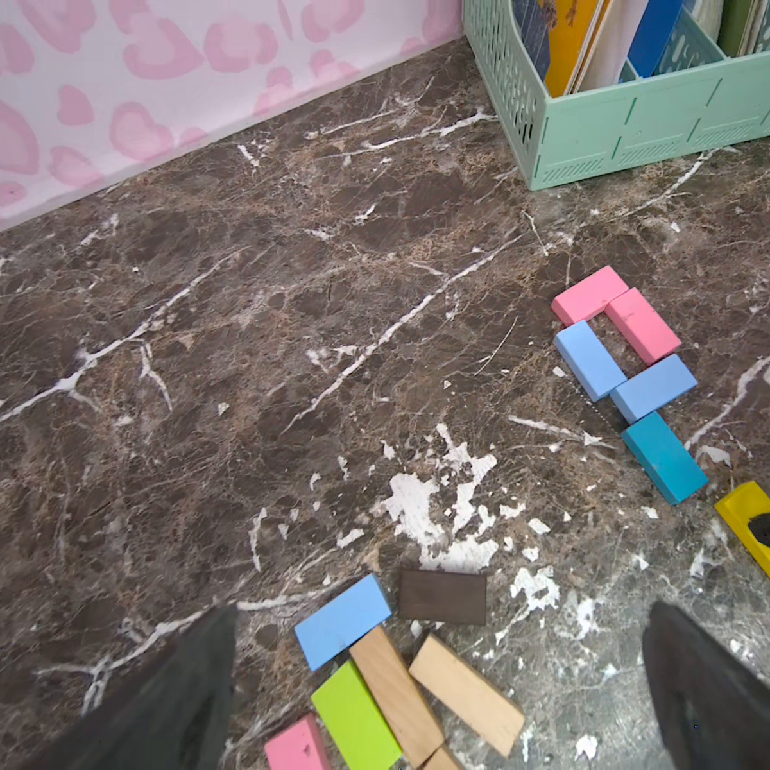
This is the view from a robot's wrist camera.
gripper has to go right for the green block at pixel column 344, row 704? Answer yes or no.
no
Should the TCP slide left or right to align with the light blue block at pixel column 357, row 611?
left
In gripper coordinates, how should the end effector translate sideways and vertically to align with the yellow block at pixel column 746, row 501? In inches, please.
right by 8.9 inches; down by 5.0 inches
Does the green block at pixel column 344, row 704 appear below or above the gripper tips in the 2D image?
below
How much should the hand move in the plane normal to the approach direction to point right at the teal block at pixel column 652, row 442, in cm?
right by 16.3 centimeters; down by 9.9 centimeters
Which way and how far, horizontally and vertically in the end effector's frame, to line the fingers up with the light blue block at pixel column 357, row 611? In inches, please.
left by 2.2 inches; down by 6.8 inches
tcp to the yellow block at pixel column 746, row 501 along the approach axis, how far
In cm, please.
about 18.3 centimeters
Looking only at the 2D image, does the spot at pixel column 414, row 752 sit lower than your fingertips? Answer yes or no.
yes
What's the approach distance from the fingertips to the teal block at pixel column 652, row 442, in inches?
about 8.4 inches
